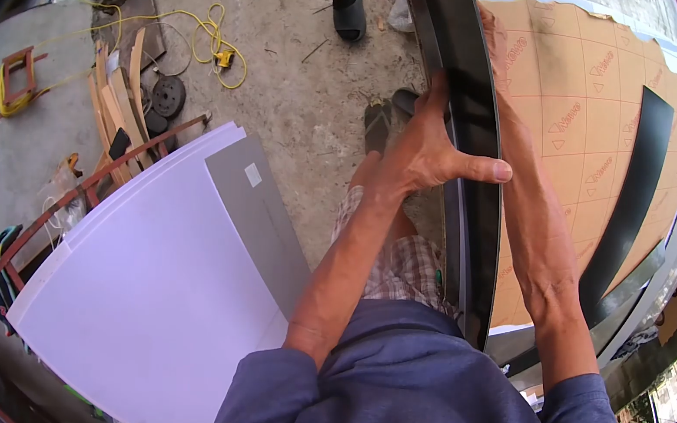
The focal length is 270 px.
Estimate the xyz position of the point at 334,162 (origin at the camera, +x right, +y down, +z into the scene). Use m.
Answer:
(-0.018, -0.222, 1.200)

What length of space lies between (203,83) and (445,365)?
4.570ft

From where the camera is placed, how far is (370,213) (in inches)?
10.88

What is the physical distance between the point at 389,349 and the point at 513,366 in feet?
1.89

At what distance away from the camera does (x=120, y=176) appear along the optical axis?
0.88 metres

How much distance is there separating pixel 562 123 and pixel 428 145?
279 mm

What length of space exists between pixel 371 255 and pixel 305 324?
0.13m

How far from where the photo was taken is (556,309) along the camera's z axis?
0.20m

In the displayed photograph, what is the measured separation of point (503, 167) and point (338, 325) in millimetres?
276

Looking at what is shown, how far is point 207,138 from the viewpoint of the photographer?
981 mm

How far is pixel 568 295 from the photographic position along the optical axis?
0.657ft

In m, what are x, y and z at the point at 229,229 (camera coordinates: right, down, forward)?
(-0.439, 0.067, 1.010)

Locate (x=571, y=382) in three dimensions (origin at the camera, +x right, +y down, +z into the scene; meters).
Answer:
(0.215, 0.153, 0.133)

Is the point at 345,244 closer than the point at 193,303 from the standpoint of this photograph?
Yes

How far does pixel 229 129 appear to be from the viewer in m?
1.09

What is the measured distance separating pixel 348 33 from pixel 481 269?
930 millimetres

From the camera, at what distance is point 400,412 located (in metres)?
0.19

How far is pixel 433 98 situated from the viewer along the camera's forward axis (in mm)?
255

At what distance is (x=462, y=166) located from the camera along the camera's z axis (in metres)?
0.22
